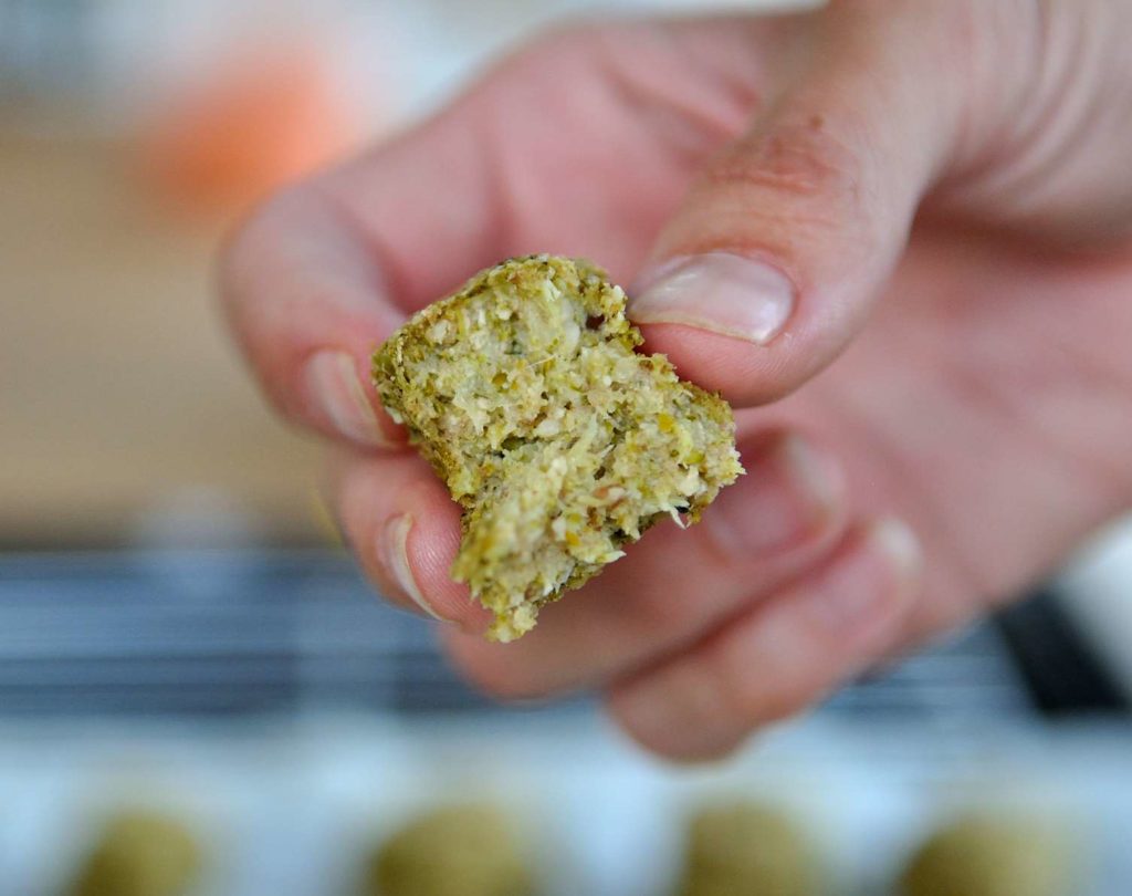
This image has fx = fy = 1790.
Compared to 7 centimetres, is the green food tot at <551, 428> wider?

no

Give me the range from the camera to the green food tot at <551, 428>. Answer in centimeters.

I'd say 16.7 centimetres.

